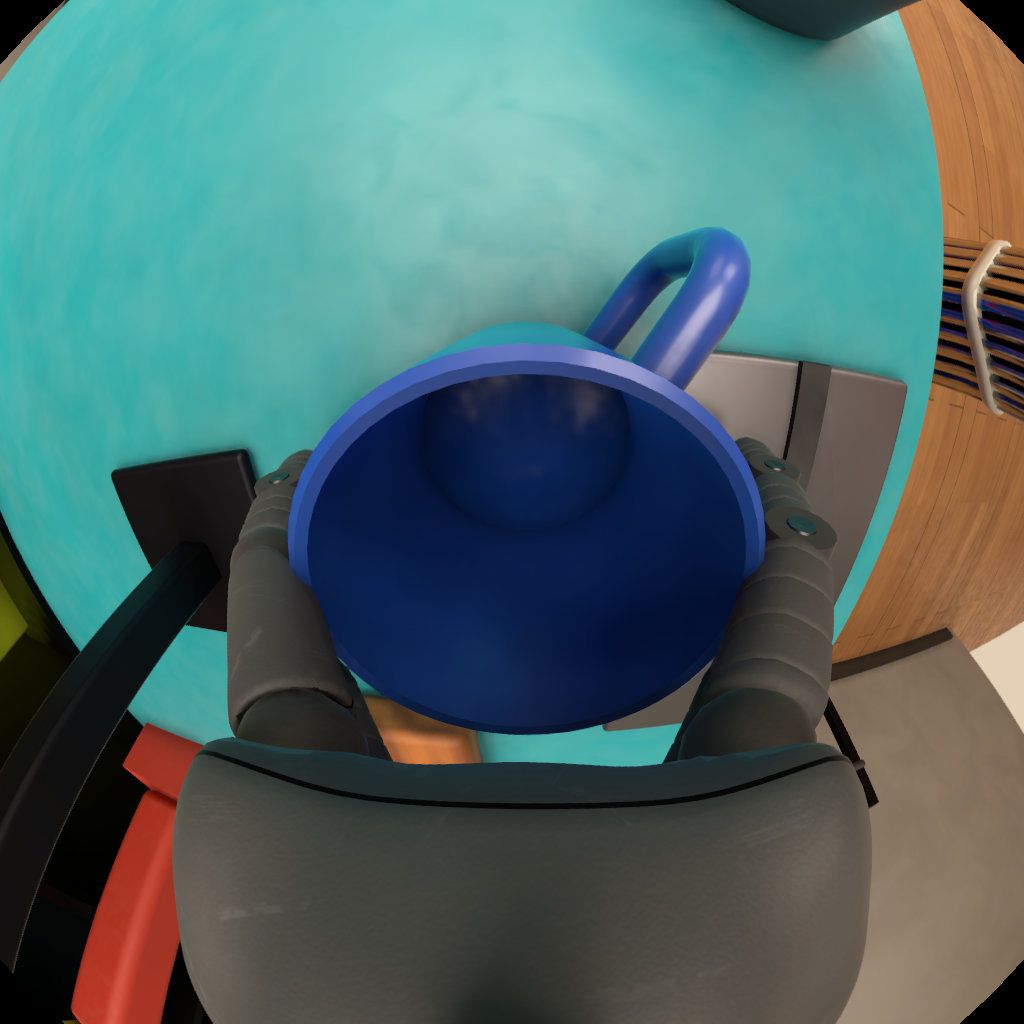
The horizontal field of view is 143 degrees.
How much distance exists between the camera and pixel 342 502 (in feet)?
0.27

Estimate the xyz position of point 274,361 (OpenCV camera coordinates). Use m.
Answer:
(-0.096, -0.061, 0.139)

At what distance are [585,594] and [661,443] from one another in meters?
0.05

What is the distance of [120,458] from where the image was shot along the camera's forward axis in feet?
0.53

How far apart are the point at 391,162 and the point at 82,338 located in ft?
0.66

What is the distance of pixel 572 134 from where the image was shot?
0.318 ft

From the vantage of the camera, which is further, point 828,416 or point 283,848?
point 828,416

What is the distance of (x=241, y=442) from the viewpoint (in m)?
0.16

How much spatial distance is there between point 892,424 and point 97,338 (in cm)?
40.8

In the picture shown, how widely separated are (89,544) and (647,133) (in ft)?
1.38

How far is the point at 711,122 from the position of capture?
88 mm

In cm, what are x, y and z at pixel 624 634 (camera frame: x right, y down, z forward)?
(3.0, 3.3, 10.5)

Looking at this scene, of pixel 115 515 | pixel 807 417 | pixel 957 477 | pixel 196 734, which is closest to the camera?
pixel 807 417

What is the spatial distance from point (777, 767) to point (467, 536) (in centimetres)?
13.2

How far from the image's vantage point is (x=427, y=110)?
0.09 m

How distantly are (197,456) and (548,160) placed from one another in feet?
0.64

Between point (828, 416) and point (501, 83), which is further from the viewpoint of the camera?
point (828, 416)

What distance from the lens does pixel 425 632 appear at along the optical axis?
0.11 m

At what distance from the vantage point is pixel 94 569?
20.9cm

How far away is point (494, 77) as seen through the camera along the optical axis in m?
0.09

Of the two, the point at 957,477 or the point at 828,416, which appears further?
the point at 957,477

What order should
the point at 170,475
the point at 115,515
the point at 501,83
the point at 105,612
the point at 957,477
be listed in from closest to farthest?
the point at 501,83
the point at 170,475
the point at 115,515
the point at 105,612
the point at 957,477

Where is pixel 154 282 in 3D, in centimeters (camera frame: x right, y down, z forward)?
(-16.5, -10.6, 11.6)
